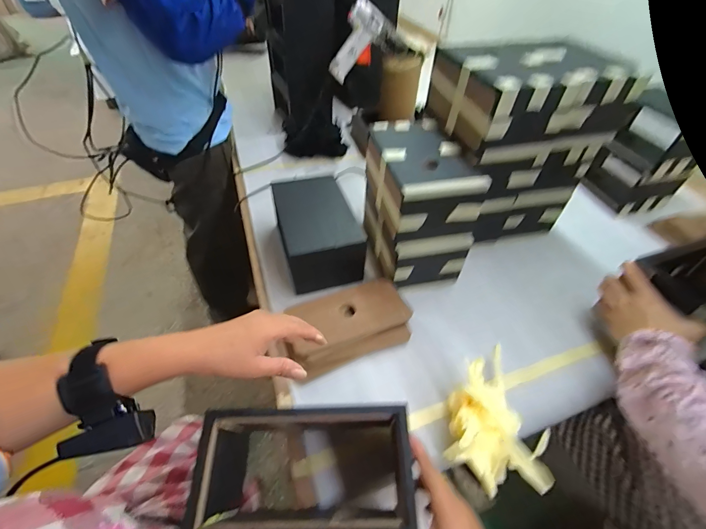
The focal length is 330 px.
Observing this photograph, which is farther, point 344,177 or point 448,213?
point 344,177

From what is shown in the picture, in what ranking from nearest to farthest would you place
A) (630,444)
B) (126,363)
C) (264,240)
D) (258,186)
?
1. (126,363)
2. (630,444)
3. (264,240)
4. (258,186)

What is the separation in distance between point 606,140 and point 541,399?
0.462m

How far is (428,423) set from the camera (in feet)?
1.523

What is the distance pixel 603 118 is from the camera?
54.4 centimetres

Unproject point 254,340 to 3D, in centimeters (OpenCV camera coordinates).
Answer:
(-10.0, 7.7, 33.4)

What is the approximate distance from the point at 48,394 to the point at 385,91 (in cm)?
92.4

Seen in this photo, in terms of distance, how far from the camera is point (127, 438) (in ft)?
1.011

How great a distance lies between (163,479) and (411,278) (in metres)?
0.479

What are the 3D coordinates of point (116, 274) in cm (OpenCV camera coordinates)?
(-104.8, 4.5, 145.4)

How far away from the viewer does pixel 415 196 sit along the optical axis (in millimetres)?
470

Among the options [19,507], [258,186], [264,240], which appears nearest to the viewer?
[19,507]

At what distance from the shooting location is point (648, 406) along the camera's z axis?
15.69 inches

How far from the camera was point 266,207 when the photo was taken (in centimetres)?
77.7

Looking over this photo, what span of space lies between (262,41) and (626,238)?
1.636 m

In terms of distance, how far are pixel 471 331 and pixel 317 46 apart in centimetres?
95.8

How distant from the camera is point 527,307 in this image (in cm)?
77.2

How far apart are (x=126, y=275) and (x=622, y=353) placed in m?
1.699

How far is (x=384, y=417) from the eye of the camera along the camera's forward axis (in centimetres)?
34.6

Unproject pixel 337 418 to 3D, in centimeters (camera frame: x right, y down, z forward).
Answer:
(-1.7, 16.4, 34.9)

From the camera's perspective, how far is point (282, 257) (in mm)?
668

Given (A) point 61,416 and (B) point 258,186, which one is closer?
(A) point 61,416

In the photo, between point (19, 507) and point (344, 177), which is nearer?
point (19, 507)
